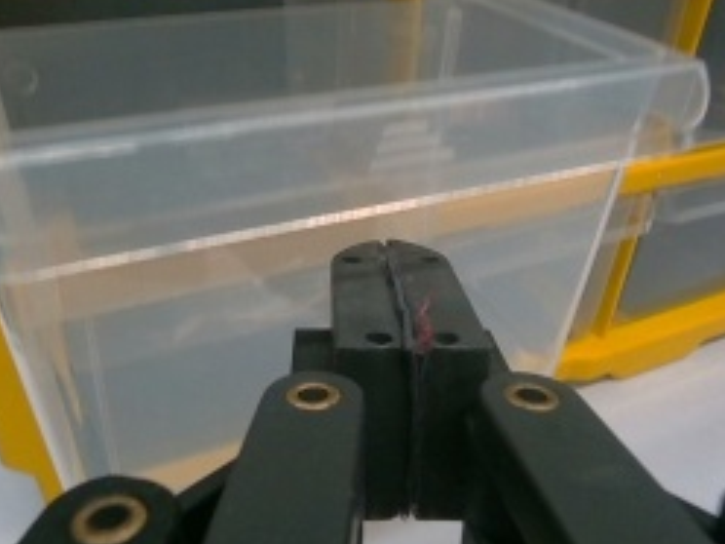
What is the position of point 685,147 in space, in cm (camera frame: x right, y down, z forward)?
(13.7, -5.3, 27.7)

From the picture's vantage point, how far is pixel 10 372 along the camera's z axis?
17.7cm

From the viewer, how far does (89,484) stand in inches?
2.39

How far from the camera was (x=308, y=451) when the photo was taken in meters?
0.065

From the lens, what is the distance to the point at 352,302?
9.6cm

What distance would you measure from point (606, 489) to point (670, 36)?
9.18 inches

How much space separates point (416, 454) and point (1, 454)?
0.546 feet

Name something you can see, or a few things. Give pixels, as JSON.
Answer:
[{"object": "clear plastic drawer", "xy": [287, 209]}]

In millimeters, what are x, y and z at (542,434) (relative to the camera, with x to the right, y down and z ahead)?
(19, 17, 69)

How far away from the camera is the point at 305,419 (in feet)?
0.232

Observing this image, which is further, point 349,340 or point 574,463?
point 349,340

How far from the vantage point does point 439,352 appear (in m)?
0.083

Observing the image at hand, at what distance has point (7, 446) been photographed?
0.192 metres

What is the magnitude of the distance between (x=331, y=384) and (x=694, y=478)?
269 millimetres

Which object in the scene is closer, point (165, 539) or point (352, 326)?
point (165, 539)

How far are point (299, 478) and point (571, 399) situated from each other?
3.4cm

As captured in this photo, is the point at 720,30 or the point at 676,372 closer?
the point at 720,30

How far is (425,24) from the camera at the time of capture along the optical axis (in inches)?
7.54
